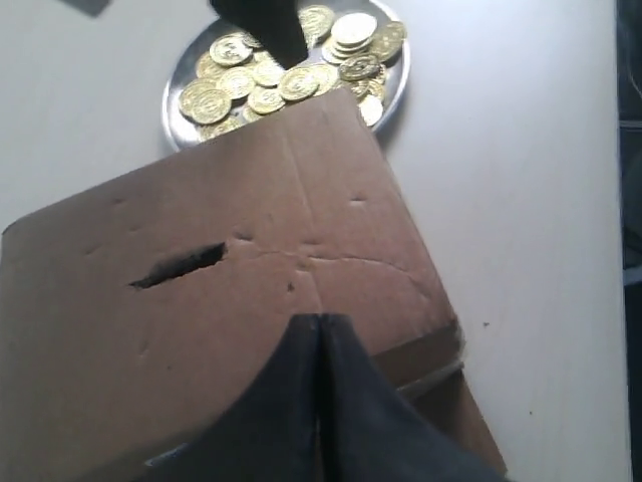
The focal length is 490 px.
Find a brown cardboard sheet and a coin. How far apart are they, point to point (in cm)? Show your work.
Brown cardboard sheet: at (127, 348), depth ≈ 20.9 cm
Coin: at (228, 50), depth ≈ 43.6 cm
Difference in the image plane ≈ 20.2 cm
Depth difference = 43.6 - 20.9 = 22.7 cm
Distance = √(difference in the image plane² + depth difference²) = √(20.2² + 22.7²) = 30.4 cm
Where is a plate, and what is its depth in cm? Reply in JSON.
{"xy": [182, 135], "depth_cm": 40.2}
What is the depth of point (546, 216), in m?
0.31
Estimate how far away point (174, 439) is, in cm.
19.0
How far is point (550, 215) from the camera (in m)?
0.31
